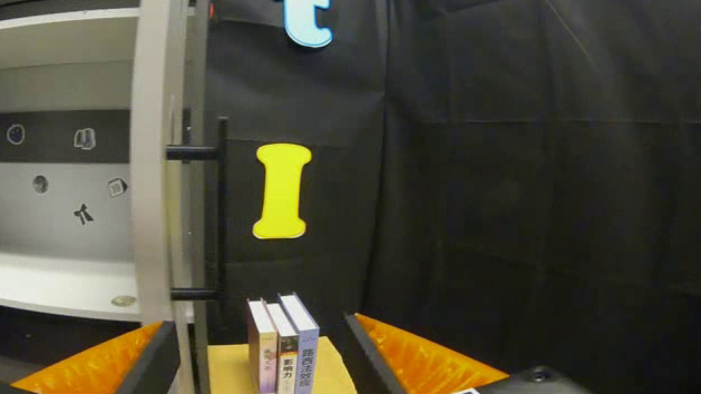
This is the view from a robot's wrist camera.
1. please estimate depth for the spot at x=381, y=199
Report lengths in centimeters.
Roughly 121 centimeters from the viewpoint.
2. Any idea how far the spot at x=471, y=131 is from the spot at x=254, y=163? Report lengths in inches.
Roughly 25 inches in a straight line.
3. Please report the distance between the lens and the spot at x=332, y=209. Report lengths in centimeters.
About 115 centimeters from the camera.
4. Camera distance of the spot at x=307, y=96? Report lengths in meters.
Looks like 1.05 meters.
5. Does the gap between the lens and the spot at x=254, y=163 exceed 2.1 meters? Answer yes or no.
no
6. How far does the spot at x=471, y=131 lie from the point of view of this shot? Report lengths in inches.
About 37 inches from the camera.
